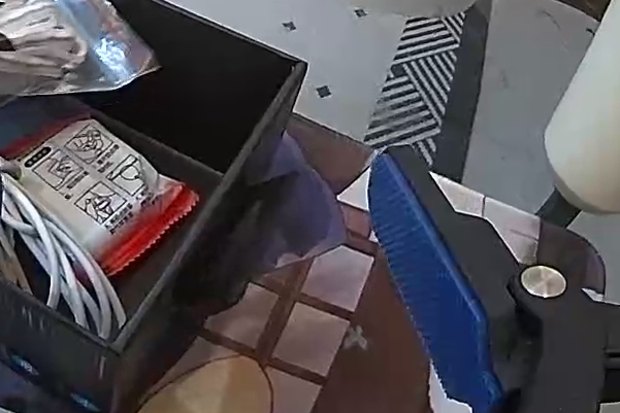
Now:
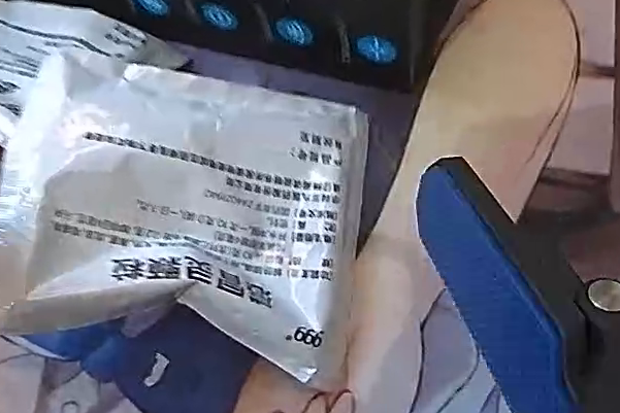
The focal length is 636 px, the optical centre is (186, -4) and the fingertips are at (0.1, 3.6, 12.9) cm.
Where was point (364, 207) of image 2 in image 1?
out of view
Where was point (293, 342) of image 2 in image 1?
out of view
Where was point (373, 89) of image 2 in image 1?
out of view
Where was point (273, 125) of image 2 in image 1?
out of view
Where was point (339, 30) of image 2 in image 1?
[58, 383]
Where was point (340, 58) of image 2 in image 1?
[57, 393]
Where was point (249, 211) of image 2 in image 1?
out of view
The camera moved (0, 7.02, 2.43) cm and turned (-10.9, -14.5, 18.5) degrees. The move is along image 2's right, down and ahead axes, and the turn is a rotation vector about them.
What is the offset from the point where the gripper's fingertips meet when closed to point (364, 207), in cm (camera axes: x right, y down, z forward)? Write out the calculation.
Match in image 1: out of view, so can't triangulate
Depth: about 14.0 cm
Right of the camera: about 4.2 cm
Down from the camera: about 5.0 cm
Offset = (right, down, depth) - fingertips = (4.2, 5.0, 14.0) - (0.1, 3.6, 12.9) = (4.1, 1.4, 1.1) cm
If I closed now, would that point be between the fingertips? maybe
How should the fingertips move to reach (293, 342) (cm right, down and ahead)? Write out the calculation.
Match in image 1: out of view, so can't triangulate
Depth: about 11.4 cm
Right of the camera: about 2.2 cm
Down from the camera: about 7.0 cm
Offset = (right, down, depth) - fingertips = (2.2, 7.0, 11.4) - (0.1, 3.6, 12.9) = (2.1, 3.4, -1.5) cm
If I closed now, would that point be between the fingertips? no
